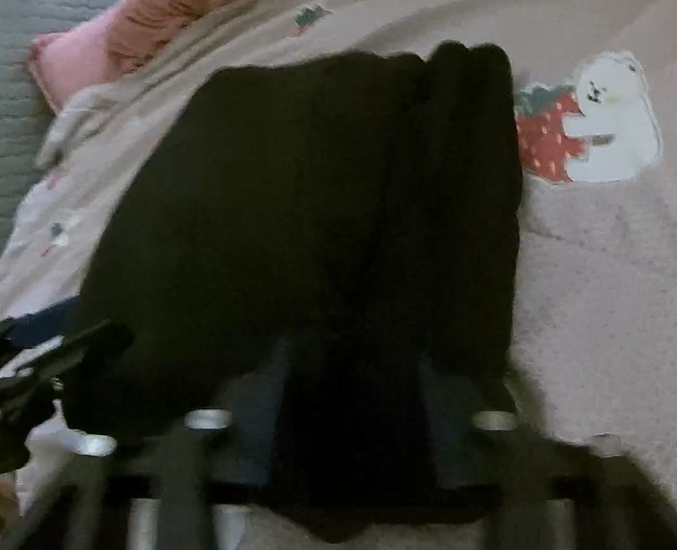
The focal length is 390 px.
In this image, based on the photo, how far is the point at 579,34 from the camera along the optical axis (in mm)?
169

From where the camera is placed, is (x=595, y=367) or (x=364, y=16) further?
(x=364, y=16)

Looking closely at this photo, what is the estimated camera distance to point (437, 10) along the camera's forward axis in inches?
9.18

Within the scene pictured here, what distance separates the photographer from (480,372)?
10.8cm

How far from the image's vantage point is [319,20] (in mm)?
324

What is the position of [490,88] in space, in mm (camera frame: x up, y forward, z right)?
(88, 160, 72)

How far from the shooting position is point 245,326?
132 mm

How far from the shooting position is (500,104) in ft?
0.515

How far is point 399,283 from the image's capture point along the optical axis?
0.125m

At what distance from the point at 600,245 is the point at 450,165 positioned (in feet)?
0.222

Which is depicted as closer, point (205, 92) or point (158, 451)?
point (158, 451)

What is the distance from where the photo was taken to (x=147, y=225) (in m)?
0.177

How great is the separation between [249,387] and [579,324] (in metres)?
0.107

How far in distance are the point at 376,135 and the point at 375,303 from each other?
0.070m

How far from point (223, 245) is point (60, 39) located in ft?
3.203

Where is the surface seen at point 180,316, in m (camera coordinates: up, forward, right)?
(-0.017, 0.143, -0.062)

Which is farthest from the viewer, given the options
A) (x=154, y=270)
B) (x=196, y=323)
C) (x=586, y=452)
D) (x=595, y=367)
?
(x=154, y=270)

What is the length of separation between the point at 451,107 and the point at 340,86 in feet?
0.168

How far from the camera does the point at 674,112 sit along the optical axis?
121mm

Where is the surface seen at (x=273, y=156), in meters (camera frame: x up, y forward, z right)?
(0.051, 0.161, -0.028)

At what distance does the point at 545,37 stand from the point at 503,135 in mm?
105

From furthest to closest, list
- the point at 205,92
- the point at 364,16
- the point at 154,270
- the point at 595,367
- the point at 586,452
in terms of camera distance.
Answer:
the point at 364,16
the point at 205,92
the point at 154,270
the point at 595,367
the point at 586,452

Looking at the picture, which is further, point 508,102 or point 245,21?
point 245,21
